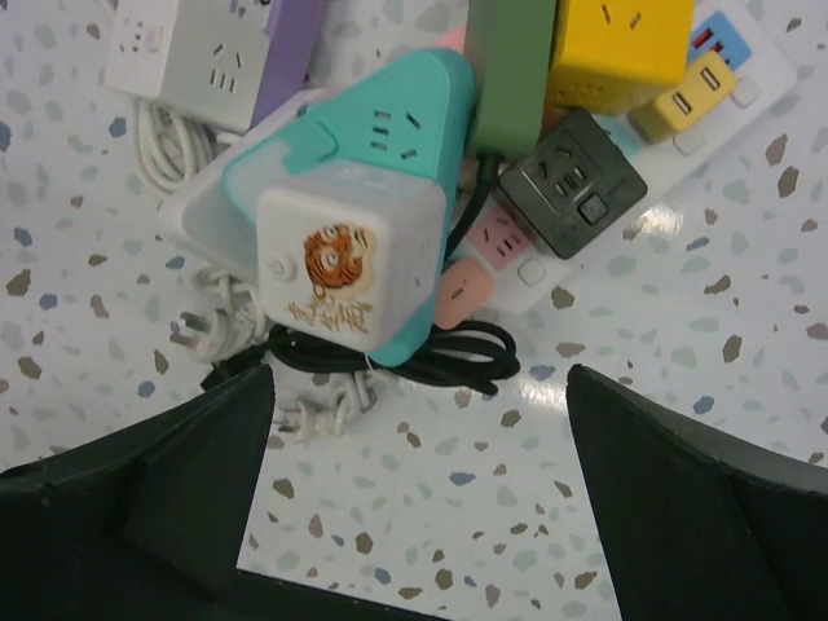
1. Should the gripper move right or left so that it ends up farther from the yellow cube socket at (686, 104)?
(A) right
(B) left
B
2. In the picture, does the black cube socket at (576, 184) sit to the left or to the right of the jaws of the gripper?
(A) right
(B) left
A
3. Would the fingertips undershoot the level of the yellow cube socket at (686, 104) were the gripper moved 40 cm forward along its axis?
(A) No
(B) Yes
A
